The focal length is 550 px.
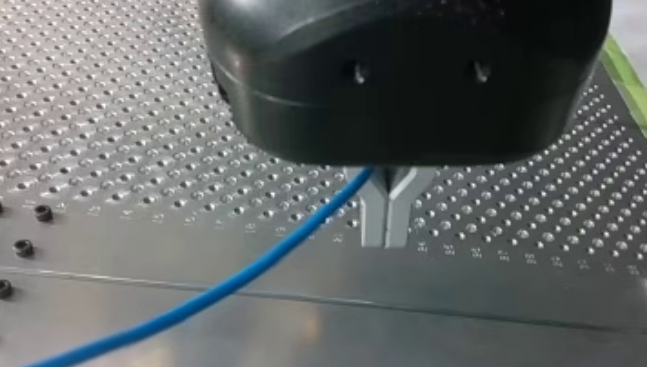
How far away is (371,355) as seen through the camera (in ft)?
1.018

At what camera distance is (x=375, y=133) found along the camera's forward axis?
8.6 centimetres

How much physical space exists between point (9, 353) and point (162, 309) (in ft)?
0.248

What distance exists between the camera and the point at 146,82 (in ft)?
1.588

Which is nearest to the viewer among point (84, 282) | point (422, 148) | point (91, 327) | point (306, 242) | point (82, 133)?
point (422, 148)

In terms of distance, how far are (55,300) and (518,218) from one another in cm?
32.0

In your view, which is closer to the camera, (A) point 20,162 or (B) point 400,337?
(B) point 400,337

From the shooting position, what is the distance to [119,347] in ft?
0.957

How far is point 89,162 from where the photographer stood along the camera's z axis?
400mm

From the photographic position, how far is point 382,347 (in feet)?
1.033

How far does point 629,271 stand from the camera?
0.394 m

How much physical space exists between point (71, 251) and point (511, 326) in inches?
10.75

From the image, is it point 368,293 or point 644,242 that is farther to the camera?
point 644,242

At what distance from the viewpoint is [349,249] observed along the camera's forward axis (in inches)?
14.55

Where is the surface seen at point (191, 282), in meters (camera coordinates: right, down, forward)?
(-0.079, 0.059, 0.331)

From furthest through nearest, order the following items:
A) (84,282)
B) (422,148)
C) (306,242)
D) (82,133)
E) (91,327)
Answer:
(82,133) → (306,242) → (84,282) → (91,327) → (422,148)

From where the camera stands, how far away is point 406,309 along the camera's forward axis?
0.340 metres

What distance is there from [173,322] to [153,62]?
0.945 feet

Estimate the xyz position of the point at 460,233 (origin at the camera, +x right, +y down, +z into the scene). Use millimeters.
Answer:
(100, 37, 399)

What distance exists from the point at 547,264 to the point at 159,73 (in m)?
0.358

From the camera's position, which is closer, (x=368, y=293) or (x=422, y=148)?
(x=422, y=148)

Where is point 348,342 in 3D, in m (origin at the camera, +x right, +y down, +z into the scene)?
(0.014, 0.092, 0.314)

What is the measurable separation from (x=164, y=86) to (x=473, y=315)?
31.8 cm
